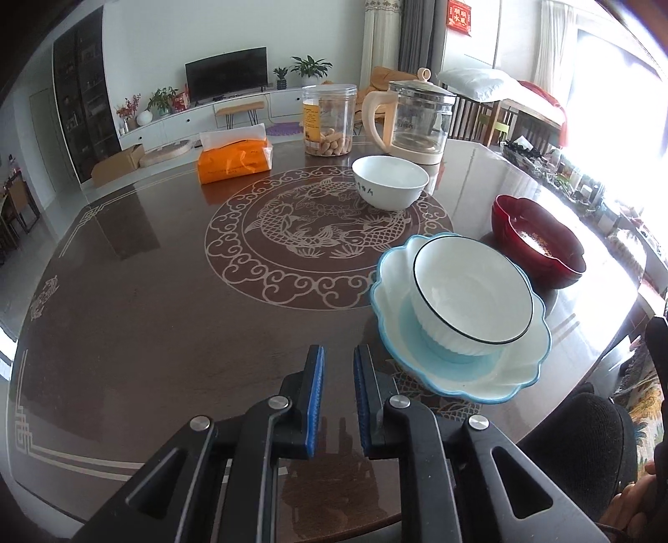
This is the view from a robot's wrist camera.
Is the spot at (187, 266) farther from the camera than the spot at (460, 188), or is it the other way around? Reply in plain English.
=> The spot at (460, 188) is the more distant one.
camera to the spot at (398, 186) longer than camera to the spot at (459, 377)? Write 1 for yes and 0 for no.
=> 1
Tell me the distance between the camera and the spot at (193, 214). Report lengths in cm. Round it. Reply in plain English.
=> Roughly 36 centimetres.
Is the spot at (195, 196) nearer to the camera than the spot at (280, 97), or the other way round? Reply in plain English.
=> The spot at (195, 196) is nearer.
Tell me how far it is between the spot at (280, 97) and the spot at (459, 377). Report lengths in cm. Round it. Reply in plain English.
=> About 289 centimetres, straight-line.
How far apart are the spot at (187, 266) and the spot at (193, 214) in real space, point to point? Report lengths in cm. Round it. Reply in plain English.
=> Close to 13 centimetres.
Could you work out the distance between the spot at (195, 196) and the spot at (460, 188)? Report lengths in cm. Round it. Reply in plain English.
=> Roughly 51 centimetres in a straight line.
